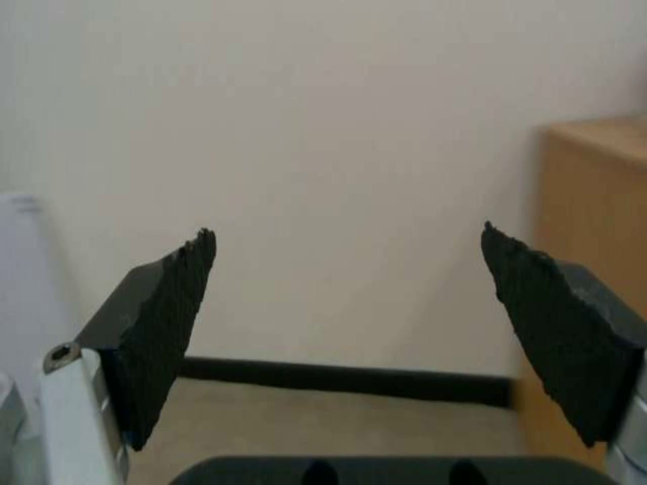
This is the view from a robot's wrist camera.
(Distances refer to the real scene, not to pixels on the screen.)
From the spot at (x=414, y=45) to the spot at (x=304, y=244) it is 13.9 inches.
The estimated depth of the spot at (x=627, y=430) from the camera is 2.9 inches.
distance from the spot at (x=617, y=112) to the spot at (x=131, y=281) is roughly 25.7 inches
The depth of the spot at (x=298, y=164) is 25.7 inches.
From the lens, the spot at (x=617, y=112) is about 19.4 inches away.
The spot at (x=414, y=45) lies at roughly 21.1 inches from the camera.
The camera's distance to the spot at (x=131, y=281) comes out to 3.6 inches.
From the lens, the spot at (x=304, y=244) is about 27.8 inches away.
